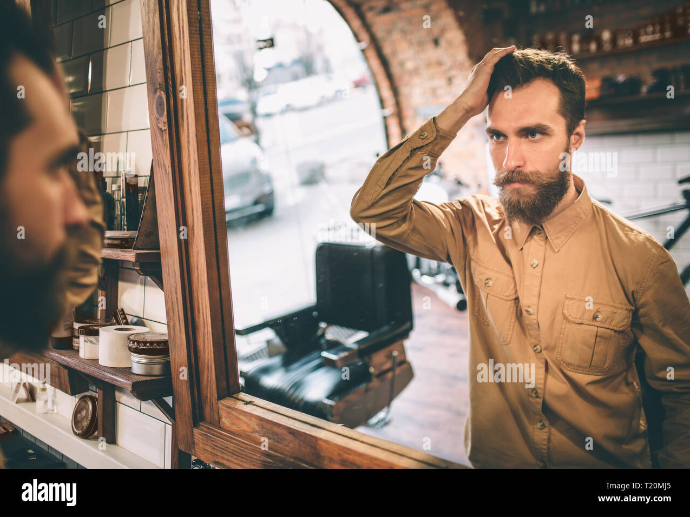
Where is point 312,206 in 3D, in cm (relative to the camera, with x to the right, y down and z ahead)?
(-45, -73, 627)

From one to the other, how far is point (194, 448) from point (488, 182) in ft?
14.3

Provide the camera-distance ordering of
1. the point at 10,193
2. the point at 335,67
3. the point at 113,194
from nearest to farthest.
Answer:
the point at 10,193 < the point at 113,194 < the point at 335,67

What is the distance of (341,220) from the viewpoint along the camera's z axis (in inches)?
233

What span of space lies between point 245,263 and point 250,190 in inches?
43.7

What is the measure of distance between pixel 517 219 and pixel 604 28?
4.04 m

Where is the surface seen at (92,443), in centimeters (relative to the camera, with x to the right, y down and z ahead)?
(-94, 69, 168)

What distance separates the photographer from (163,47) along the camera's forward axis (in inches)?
48.9

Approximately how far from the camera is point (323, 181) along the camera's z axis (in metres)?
6.27

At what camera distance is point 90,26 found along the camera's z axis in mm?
1658

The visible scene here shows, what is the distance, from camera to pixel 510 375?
131 cm

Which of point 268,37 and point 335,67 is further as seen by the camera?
point 335,67

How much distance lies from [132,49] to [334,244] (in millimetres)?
1389

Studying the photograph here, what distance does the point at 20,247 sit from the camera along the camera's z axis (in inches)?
20.8

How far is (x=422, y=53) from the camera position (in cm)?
506

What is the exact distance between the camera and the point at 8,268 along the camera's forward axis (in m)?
0.53

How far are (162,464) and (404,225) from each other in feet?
3.81

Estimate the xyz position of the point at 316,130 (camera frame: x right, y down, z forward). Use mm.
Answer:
(-394, -1790, 6267)

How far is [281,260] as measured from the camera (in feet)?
18.5

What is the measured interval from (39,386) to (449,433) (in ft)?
7.08

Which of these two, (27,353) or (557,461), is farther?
(27,353)

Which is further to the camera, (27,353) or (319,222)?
(319,222)

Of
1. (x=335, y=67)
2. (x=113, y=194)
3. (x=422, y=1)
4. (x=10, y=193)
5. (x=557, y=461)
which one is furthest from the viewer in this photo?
(x=335, y=67)
